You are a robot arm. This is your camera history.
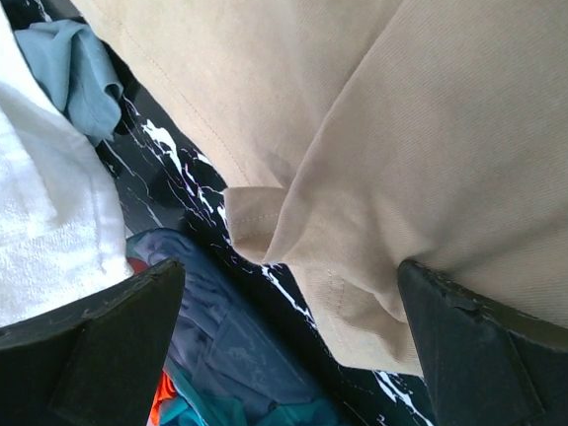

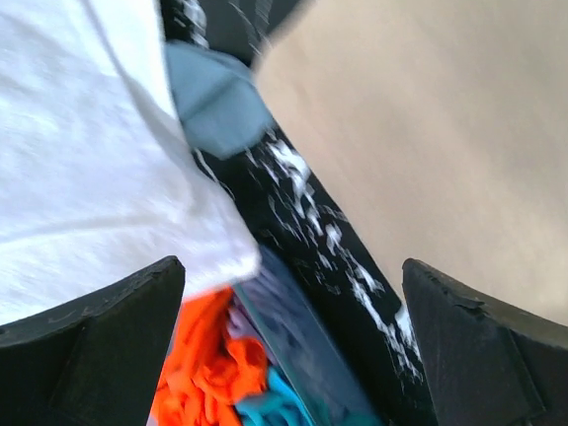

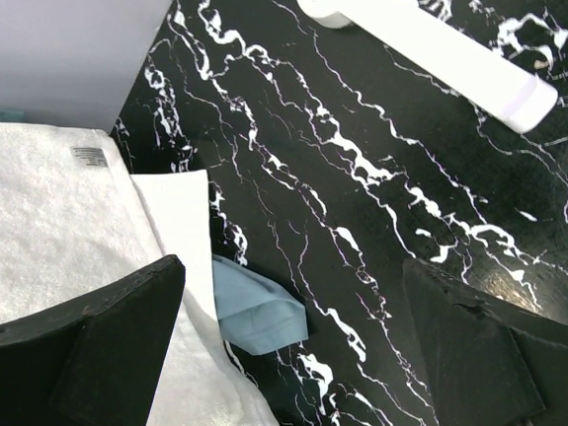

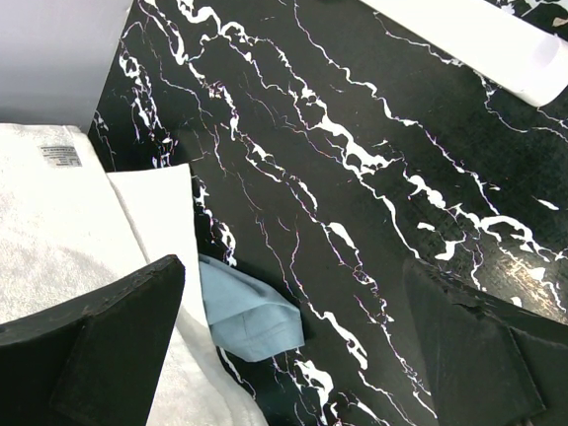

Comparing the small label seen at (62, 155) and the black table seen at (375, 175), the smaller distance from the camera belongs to the black table.
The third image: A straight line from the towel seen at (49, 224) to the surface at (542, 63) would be 402 mm long.
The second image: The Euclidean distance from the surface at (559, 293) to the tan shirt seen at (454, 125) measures 100 mm.
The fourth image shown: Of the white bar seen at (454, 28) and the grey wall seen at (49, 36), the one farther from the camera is the grey wall.
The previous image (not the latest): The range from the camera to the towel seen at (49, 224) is 351 mm.
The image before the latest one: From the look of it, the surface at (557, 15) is 223 mm from the camera.
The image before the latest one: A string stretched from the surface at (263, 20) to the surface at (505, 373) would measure 363 mm.
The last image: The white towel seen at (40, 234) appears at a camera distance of 331 mm.
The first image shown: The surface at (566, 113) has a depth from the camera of 83 mm.
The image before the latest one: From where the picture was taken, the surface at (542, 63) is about 229 mm away.
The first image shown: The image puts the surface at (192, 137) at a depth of 198 mm.
